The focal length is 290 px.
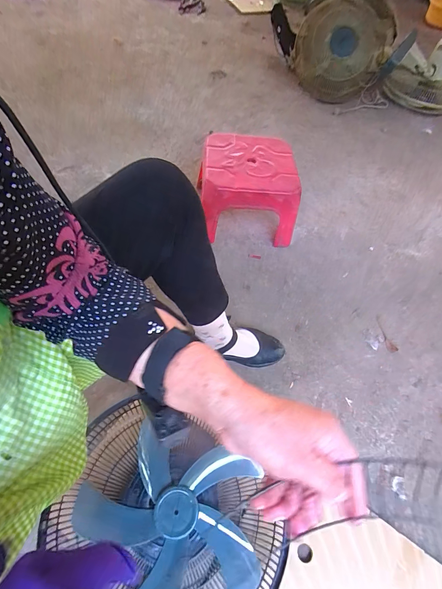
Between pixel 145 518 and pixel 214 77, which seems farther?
pixel 214 77

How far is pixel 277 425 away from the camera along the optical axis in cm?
20.7

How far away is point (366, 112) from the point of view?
1505mm

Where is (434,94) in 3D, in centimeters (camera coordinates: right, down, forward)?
(109.2, -101.8, 155.5)

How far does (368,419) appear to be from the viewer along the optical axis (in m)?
0.683

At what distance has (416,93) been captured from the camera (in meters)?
1.545

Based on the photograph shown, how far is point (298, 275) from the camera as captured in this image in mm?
900

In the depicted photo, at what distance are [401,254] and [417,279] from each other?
0.346ft

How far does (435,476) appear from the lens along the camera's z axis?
623 mm

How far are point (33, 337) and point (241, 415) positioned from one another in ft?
0.955

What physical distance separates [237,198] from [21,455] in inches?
28.28

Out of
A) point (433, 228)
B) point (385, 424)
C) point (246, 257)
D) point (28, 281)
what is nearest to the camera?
point (28, 281)

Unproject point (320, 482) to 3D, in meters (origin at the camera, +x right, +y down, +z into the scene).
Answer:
(0.070, 0.132, 0.201)

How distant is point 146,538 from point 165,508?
5.1cm

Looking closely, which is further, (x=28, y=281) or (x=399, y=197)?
(x=399, y=197)

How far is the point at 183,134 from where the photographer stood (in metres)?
1.233

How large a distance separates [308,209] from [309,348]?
1.833ft

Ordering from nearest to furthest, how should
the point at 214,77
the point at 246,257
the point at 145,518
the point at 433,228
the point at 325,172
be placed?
the point at 145,518 → the point at 246,257 → the point at 433,228 → the point at 325,172 → the point at 214,77

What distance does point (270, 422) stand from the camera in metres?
0.207

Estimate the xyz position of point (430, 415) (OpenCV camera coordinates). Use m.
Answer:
(0.505, 0.294, 0.701)

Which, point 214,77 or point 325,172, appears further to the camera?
point 214,77

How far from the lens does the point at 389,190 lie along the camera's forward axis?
1.180 meters

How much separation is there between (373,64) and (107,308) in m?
1.897
